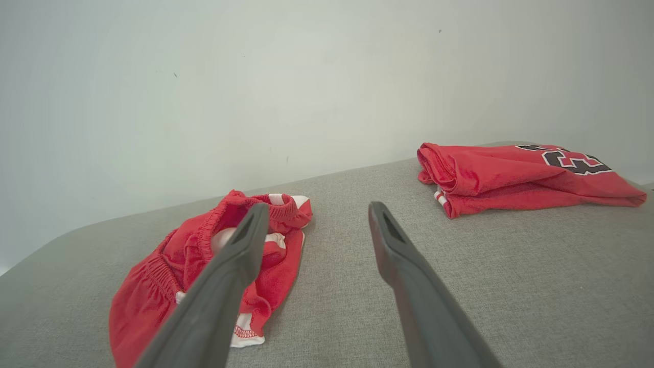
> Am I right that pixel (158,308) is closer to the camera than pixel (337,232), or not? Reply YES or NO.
YES.
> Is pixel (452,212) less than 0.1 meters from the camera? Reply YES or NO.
NO.
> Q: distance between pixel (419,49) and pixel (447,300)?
It comes to 0.592 meters.
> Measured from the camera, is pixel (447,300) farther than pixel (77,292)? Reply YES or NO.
NO.
